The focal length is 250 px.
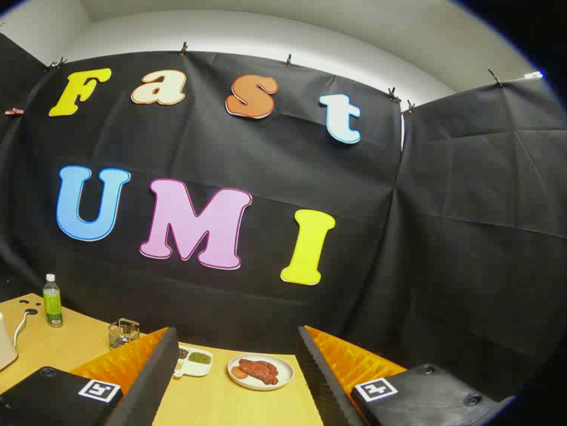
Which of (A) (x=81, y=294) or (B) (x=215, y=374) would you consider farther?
(A) (x=81, y=294)

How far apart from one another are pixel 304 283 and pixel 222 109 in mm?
822

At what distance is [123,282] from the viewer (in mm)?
703

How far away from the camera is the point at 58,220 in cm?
65.5

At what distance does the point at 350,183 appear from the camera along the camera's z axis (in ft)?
3.140

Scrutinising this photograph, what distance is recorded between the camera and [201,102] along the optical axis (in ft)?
2.763

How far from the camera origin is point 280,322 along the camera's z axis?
32.56 inches

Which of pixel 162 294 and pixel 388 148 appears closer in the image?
pixel 162 294

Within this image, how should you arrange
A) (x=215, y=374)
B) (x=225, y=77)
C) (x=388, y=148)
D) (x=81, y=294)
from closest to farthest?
(x=215, y=374) → (x=81, y=294) → (x=225, y=77) → (x=388, y=148)

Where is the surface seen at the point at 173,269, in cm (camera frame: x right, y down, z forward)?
(-37.1, 21.9, 75.3)

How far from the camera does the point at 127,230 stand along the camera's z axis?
28.65 inches

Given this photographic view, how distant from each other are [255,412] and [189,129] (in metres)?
1.037

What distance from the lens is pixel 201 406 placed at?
366mm

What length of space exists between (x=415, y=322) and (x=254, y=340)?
2.014 ft

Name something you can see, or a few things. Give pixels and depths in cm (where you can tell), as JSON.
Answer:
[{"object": "white divided dish", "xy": [194, 361], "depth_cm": 54.2}, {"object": "round plate", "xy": [281, 382], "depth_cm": 52.3}, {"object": "small wire basket", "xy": [123, 332]}, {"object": "wooden table", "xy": [252, 424]}, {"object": "green bottle", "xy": [53, 301], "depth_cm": 46.5}]

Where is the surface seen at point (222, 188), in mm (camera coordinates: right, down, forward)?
(-207, -99, 827)

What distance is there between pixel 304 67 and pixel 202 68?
1.546 feet

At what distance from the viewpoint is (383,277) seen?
0.897m
